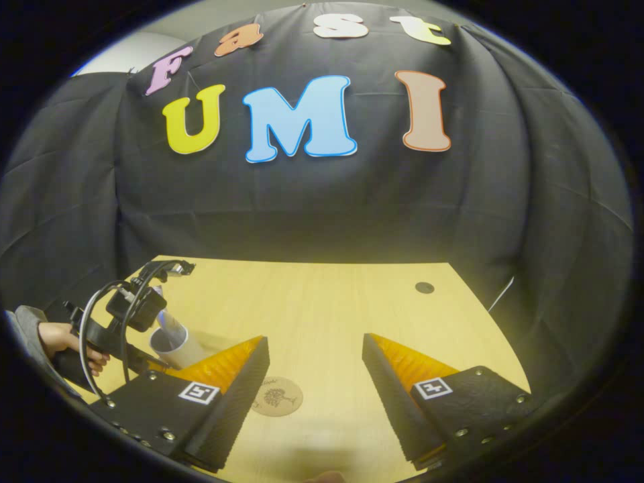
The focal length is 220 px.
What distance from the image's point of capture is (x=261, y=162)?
0.63 m

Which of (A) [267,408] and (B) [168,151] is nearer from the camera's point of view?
(A) [267,408]

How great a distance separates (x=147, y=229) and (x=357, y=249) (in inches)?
35.78

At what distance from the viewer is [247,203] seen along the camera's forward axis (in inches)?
27.78

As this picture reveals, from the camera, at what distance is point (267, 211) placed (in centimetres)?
69.9

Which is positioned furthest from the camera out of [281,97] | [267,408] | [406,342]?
[281,97]

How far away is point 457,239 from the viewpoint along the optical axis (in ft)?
1.88

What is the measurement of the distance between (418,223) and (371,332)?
38.0 cm

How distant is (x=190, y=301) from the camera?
46.9 centimetres

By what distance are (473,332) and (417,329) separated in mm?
135

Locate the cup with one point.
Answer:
(172, 345)

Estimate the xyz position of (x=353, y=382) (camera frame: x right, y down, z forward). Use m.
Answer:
(0.053, 0.252, 0.271)

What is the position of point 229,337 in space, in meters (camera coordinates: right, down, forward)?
(-0.184, 0.216, 0.361)

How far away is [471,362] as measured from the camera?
260mm

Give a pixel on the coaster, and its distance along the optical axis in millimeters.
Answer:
[277,396], 239 millimeters

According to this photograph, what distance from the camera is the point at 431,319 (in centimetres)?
39.9

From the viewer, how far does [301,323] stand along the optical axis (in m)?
0.42

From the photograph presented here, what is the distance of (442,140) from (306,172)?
0.41 meters

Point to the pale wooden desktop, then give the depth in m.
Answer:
[339,302], 0.492 m

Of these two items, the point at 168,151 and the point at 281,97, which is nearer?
the point at 281,97
